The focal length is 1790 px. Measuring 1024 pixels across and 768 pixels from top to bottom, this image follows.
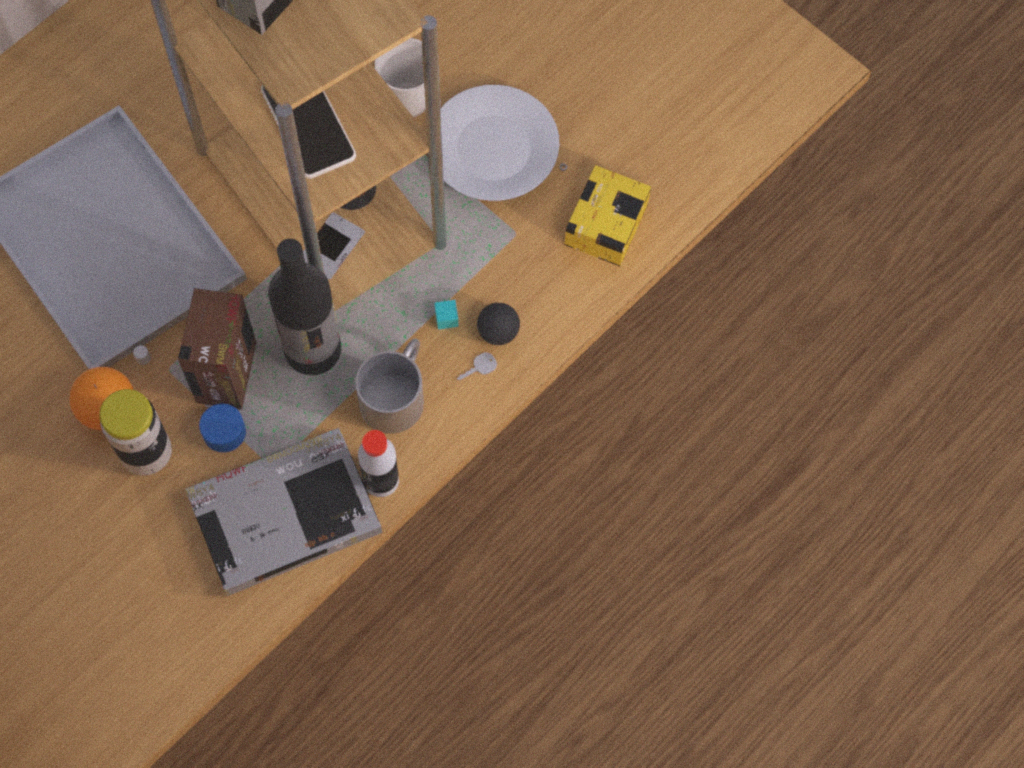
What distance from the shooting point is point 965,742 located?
3078mm

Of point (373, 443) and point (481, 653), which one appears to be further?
point (481, 653)

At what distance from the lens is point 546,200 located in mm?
2448

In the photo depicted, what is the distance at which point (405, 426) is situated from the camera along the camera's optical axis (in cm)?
231.0

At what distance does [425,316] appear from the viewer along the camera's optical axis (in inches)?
93.78

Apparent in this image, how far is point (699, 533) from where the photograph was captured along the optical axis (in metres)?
3.207

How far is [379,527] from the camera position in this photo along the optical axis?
7.370ft

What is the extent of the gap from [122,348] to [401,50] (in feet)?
1.822

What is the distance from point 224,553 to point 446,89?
734 millimetres

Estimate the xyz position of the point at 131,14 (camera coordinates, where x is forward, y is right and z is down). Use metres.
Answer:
(2.546, -0.542, -0.526)

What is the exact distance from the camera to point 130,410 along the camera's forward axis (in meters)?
2.172

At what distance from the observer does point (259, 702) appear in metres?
3.085

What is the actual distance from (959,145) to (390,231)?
152.7 cm

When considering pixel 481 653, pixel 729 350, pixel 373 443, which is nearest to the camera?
pixel 373 443

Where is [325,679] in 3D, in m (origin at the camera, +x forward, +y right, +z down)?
(3.101, -0.323, 0.513)

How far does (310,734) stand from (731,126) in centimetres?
129.4

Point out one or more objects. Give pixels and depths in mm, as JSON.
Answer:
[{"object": "tray", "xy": [109, 239], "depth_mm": 2414}, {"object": "jar", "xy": [135, 432], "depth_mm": 2163}]

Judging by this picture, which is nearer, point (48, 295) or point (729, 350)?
point (48, 295)
